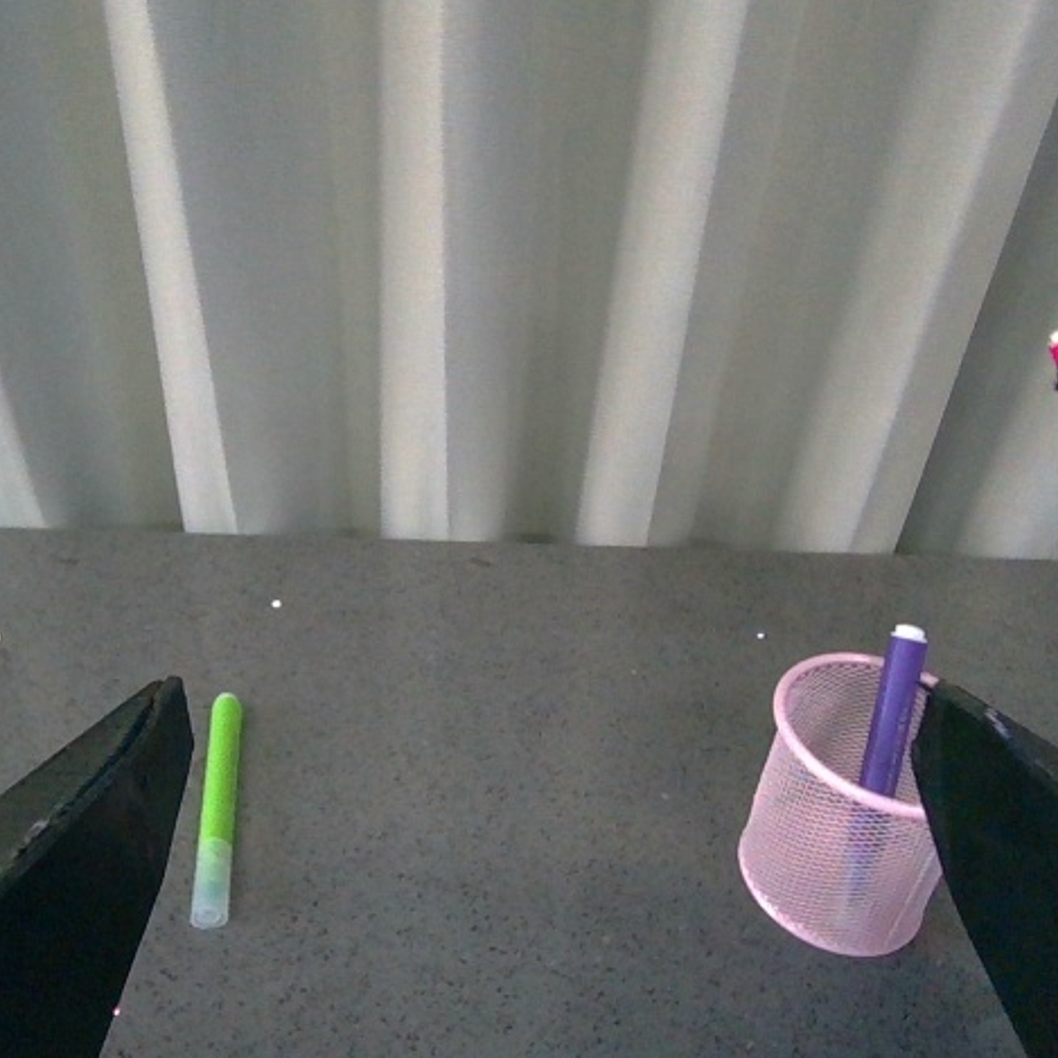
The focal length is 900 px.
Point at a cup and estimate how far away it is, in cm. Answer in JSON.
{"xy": [842, 842], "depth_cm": 35.2}
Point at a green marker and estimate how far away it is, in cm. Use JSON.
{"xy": [217, 806], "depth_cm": 42.6}
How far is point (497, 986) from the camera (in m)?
0.366
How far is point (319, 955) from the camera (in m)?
0.374
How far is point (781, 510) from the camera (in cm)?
69.3
